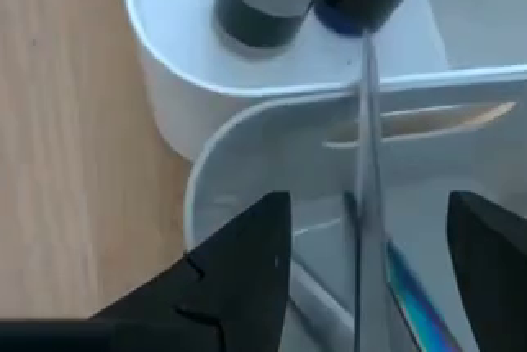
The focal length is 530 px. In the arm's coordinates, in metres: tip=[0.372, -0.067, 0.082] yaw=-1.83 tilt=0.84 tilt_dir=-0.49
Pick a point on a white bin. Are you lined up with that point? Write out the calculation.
White bin: pixel (483, 25)
Where the gripper would land if it went straight down: (286, 276)
Offset right in the picture ≈ 0.068 m
Offset up in the picture ≈ 0.090 m
Picture right, in the arm's axes = (cos(yaw), sin(yaw)) = (cos(-1.83), sin(-1.83)) = (-0.256, -0.967)
Picture up, in the arm's axes = (-sin(yaw), cos(yaw)) = (0.967, -0.256)
Move = offset right * picture right + offset up * picture up = 0.068 * (-0.256, -0.967) + 0.090 * (0.967, -0.256) = (0.070, -0.089) m
New position = tip + move = (0.372, -0.067) + (0.070, -0.089) = (0.442, -0.156) m
Length of the move = sqrt(0.070^2 + (-0.089)^2) = 0.113 m
Lined up (within 0.02 m)? 0.113 >= 0.02, so no
